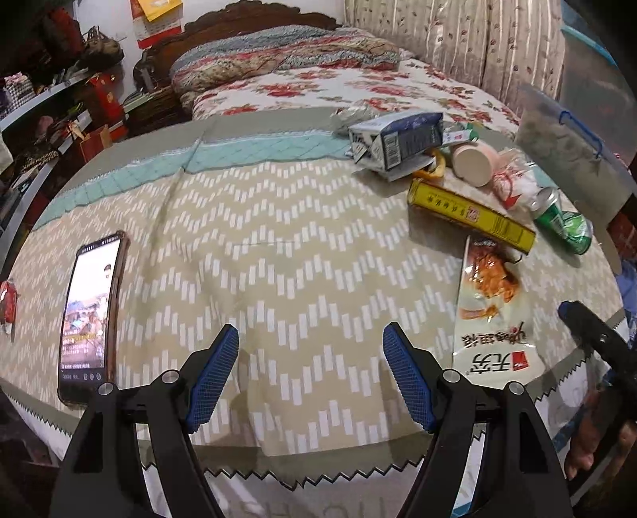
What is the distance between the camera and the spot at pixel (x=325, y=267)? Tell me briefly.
0.181 meters.

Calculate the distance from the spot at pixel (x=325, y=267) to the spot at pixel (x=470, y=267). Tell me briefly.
I get 0.117 meters.

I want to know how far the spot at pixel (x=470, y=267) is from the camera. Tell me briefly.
The spot at pixel (x=470, y=267) sits about 0.165 meters away.

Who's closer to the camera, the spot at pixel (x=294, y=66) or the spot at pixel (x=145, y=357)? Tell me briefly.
Looks like the spot at pixel (x=145, y=357).

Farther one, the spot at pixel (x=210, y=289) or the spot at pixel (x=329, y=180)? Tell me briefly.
The spot at pixel (x=329, y=180) is further.

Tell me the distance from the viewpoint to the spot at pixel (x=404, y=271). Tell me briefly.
I'd estimate 0.180 meters.

